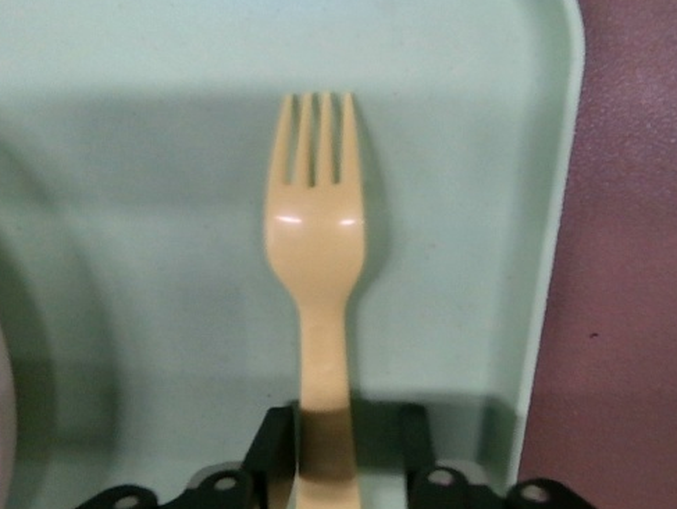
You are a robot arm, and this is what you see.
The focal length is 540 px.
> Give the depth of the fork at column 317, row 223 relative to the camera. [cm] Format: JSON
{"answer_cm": 13.5}
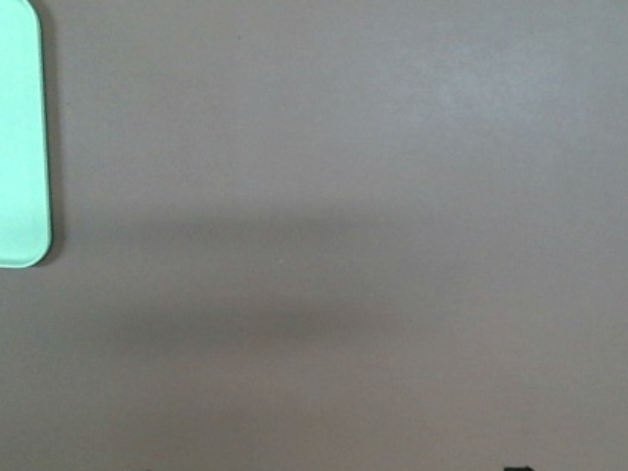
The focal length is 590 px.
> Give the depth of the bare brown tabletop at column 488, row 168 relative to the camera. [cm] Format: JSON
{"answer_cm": 56.0}
